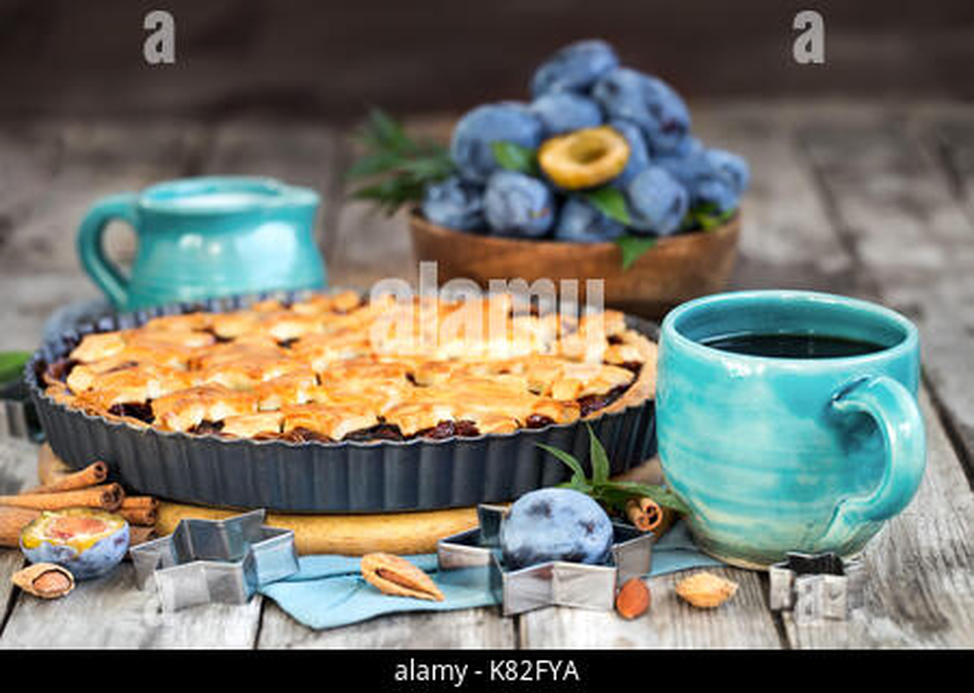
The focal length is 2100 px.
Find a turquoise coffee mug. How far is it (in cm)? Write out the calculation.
Location: (788, 423)
Opposite edges: (674, 310), (888, 518)
Size in the image = √((888 − 674)² + (518 − 310)²) = 298 px
True size ≈ 10.9 cm
Distance from the camera = focal length × true size ÷ size in the image = 2100 × 10.9 ÷ 298 = 76.8 cm
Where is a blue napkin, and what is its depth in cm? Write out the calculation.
Location: (459, 587)
Opposite edges: (260, 592), (719, 561)
Size in the image = √((719 − 260)² + (592 − 561)²) = 460 px
True size ≈ 17.3 cm
Distance from the camera = focal length × true size ÷ size in the image = 2100 × 17.3 ÷ 460 = 79.0 cm
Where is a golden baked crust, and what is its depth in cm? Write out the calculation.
Location: (360, 371)
Opposite edges: (44, 375), (654, 362)
Size in the image = √((654 − 44)² + (375 − 362)²) = 610 px
True size ≈ 25.9 cm
Distance from the camera = focal length × true size ÷ size in the image = 2100 × 25.9 ÷ 610 = 89.2 cm
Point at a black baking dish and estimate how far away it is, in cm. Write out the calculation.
Location: (325, 462)
Opposite edges: (44, 427), (646, 458)
Size in the image = √((646 − 44)² + (458 − 427)²) = 603 px
True size ≈ 23.2 cm
Distance from the camera = focal length × true size ÷ size in the image = 2100 × 23.2 ÷ 603 = 80.8 cm
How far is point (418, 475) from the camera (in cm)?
80.7
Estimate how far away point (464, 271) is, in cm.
106.7
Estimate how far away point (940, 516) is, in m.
0.861
